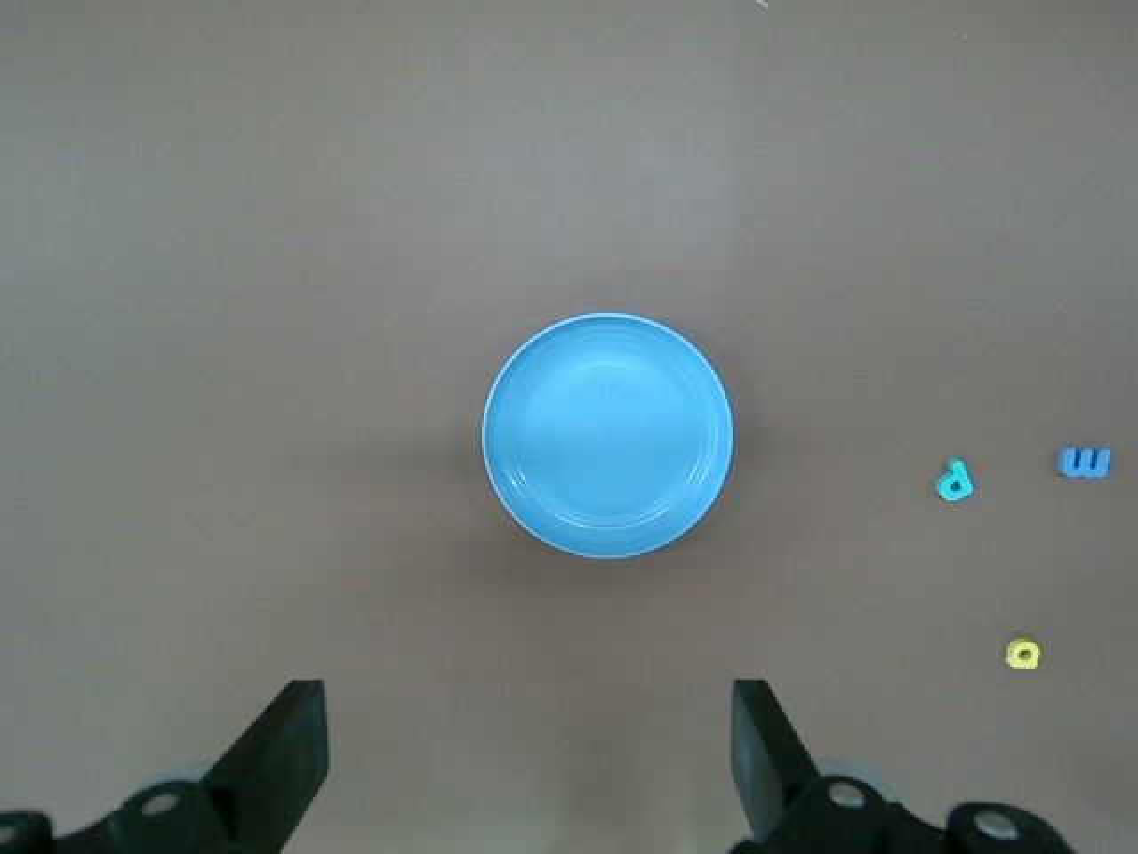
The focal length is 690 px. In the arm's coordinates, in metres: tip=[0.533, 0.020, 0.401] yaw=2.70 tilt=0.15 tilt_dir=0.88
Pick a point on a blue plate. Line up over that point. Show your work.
Blue plate: at (605, 435)
Where the gripper would land: (579, 397)
Offset right in the picture ≈ 0.020 m
Offset up in the picture ≈ -0.030 m
Picture right, in the arm's axes = (cos(yaw), sin(yaw)) = (cos(2.70), sin(2.70)) = (-0.904, 0.427)
Picture up, in the arm's axes = (-sin(yaw), cos(yaw)) = (-0.427, -0.904)
Move = offset right × picture right + offset up × picture up = 0.020 × (-0.904, 0.427) + (-0.030) × (-0.427, -0.904) = (-0.005, 0.036) m
Goal = tip + move = (0.533, 0.020) + (-0.005, 0.036) = (0.528, 0.056) m
Distance to move = √((-0.005)² + 0.036²) = 0.036 m
Lined up before moving (within 0.02 m)? 0.036 ≥ 0.02, so no
